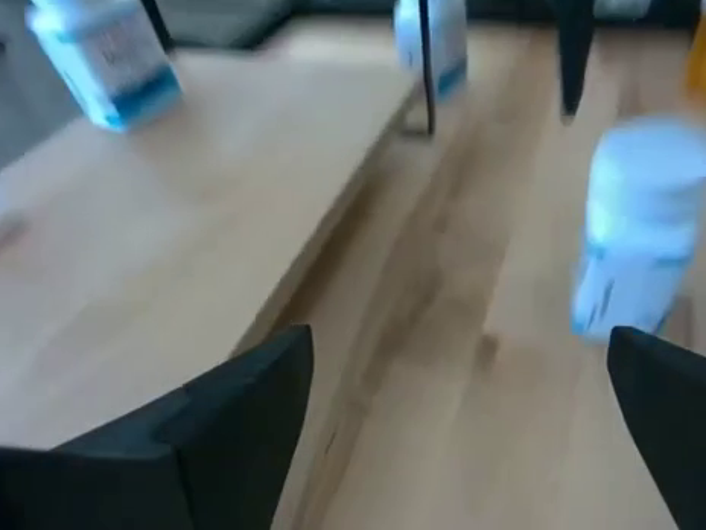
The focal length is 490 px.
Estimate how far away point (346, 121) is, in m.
0.269
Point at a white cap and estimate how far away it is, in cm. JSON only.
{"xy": [659, 156], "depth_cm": 16.9}
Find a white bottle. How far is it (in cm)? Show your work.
Position in the image: (90, 26)
Opposite edges: (56, 65), (148, 19)
Span in the image = sqrt((148 - 56)^2 + (65 - 19)^2) = 103 px
Actual span ≈ 5.4 cm
Distance = focal length * actual span / span in the image = 490 * 5.4 / 103 = 25.7 cm
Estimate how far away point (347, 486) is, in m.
0.182
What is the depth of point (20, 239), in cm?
22.7
